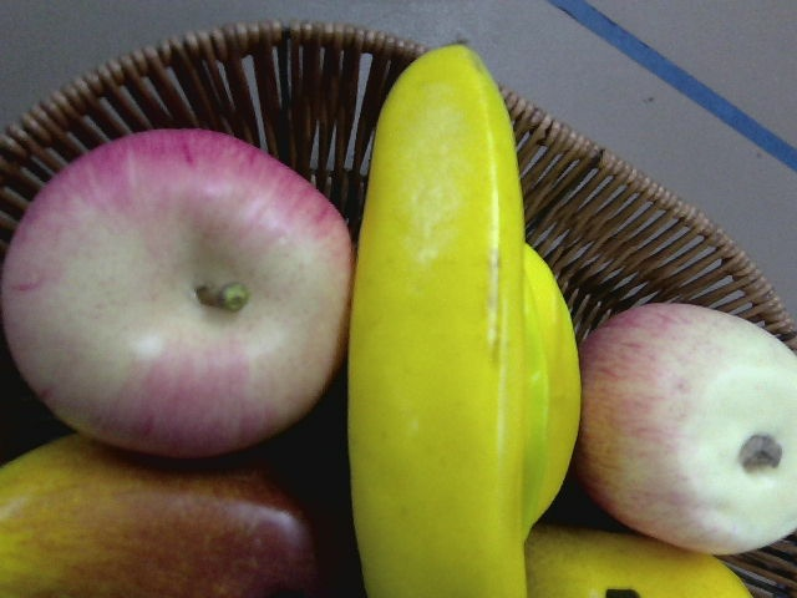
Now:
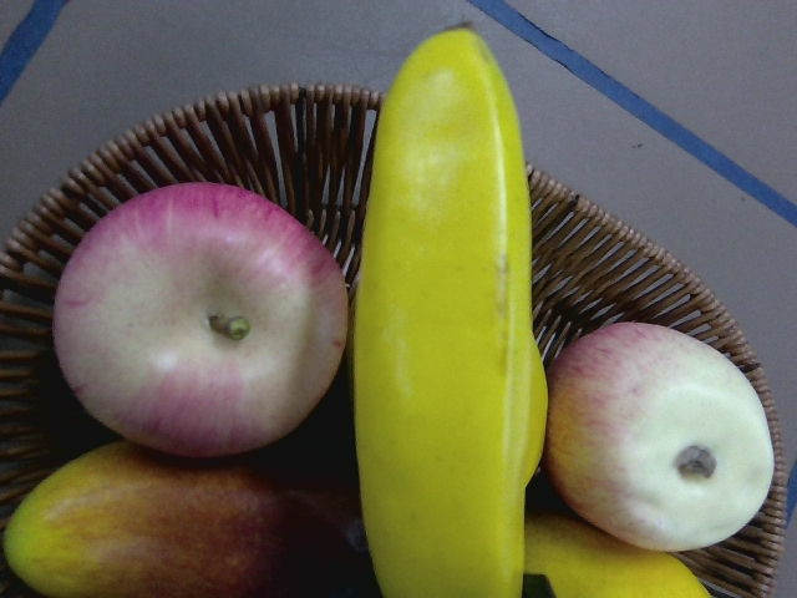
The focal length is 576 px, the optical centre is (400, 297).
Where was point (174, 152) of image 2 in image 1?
[134, 104]
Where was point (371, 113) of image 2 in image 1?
[366, 58]
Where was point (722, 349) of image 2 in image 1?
[756, 318]
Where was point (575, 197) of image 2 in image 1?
[600, 152]
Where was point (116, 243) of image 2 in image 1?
[69, 207]
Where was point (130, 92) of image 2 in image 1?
[79, 44]
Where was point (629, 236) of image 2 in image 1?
[658, 194]
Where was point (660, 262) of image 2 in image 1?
[691, 223]
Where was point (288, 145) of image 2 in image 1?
[270, 95]
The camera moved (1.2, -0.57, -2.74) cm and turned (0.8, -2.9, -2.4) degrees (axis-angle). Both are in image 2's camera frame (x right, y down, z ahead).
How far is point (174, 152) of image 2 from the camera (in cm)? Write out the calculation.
Same point in image 1: (134, 104)
Lens distortion: small
Without the rotation = (134, 104) rotated by (-0.8, 2.9, 2.4) degrees = (178, 107)
Shift in y = 107 − 152 = -45 px
Pixels from centre = 107 − 297 = -190 px
Depth = (focal length × move down − pixels from centre × move ahead) / shift = (576 × (-0.57) − (-190) × (-2.74)) / (-45) = (-328.32 − 520.6) / (-45) = -848.92 / (-45) = 18.9 cm
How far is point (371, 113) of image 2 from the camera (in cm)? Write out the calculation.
Same point in image 1: (366, 58)
Lens distortion: small
Without the rotation = (366, 58) rotated by (-0.8, 2.9, 2.4) degrees = (405, 67)
Shift in y = 67 − 113 = -46 px
Pixels from centre = 67 − 297 = -230 px
Depth = (focal length × move down − pixels from centre × move ahead) / shift = (576 × (-0.57) − (-230) × (-2.74)) / (-46) = (-328.32 − 630.2) / (-46) = -958.52 / (-46) = 20.8 cm
